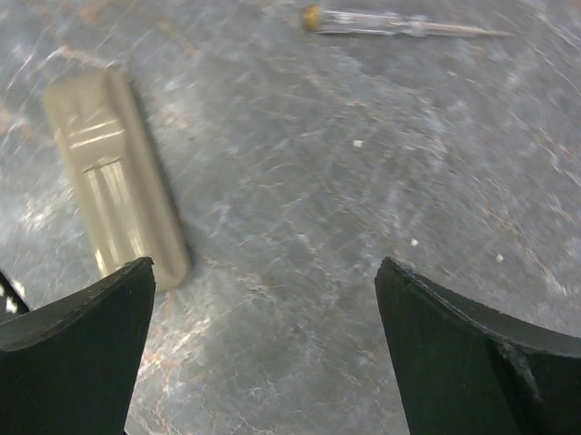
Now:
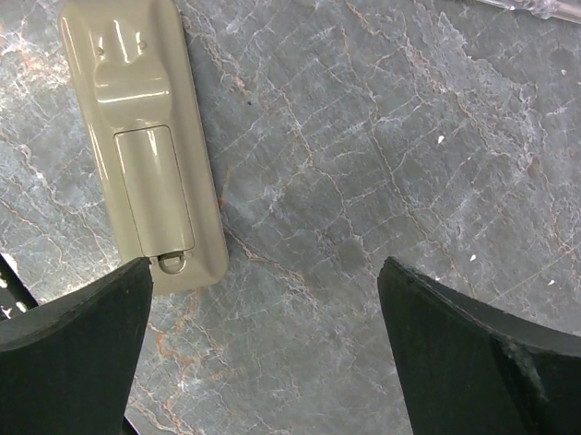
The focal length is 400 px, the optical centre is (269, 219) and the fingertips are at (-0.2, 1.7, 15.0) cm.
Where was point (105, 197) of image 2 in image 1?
[86, 226]
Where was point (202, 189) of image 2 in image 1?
[156, 206]
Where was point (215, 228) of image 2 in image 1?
[171, 237]
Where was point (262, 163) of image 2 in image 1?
[209, 184]
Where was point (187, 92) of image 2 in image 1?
[139, 134]
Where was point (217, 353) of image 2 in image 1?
[194, 355]
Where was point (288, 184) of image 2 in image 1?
[233, 198]
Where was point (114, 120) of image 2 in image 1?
[82, 160]
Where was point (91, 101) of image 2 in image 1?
[67, 150]
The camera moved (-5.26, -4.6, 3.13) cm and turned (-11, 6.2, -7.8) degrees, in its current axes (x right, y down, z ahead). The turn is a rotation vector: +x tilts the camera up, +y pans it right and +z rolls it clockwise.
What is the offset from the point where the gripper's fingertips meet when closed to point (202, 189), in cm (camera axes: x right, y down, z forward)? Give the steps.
Same point in image 1: (156, 206)
Lens distortion: small
Without the rotation = (156, 206) rotated by (11, -6.2, 7.8) degrees = (112, 106)
Shift in x = 112 - 202 = -90 px
Pixels from centre = 112 - 269 = -157 px
Depth = (focal length × move right - pixels from centre × move ahead) / shift = (400 × (-5.26) - (-157) × 3.13) / (-90) = (-2104 - (-491.41)) / (-90) = -1612.59 / (-90) = 17.9 cm
Right of the camera = (x - centre x) × depth / focal length = (202 - 269) × 17.9 / 400 = -3.0 cm
Down from the camera = (y - centre y) × depth / focal length = (189 - 219) × 17.9 / 400 = -1.3 cm
Offset = (right, down, depth) - fingertips = (-3.0, -1.3, 17.9) - (-0.2, 1.7, 15.0) = (-2.8, -3.0, 2.9) cm
Is that point where the fingertips would close? no
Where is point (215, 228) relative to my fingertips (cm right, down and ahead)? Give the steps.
Same point in image 1: (171, 237)
Lens distortion: small
Without the rotation = (171, 237) rotated by (11, -6.2, 7.8) degrees = (126, 142)
Shift in x = 126 - 215 = -89 px
Pixels from centre = 126 - 269 = -143 px
Depth = (focal length × move right - pixels from centre × move ahead) / shift = (400 × (-5.26) - (-143) × 3.13) / (-89) = (-2104 - (-447.59)) / (-89) = -1656.41 / (-89) = 18.6 cm
Right of the camera = (x - centre x) × depth / focal length = (215 - 269) × 18.6 / 400 = -2.5 cm
Down from the camera = (y - centre y) × depth / focal length = (228 - 219) × 18.6 / 400 = 0.4 cm
Offset = (right, down, depth) - fingertips = (-2.5, 0.4, 18.6) - (-0.2, 1.7, 15.0) = (-2.3, -1.3, 3.6) cm
Is that point where the fingertips would close? no
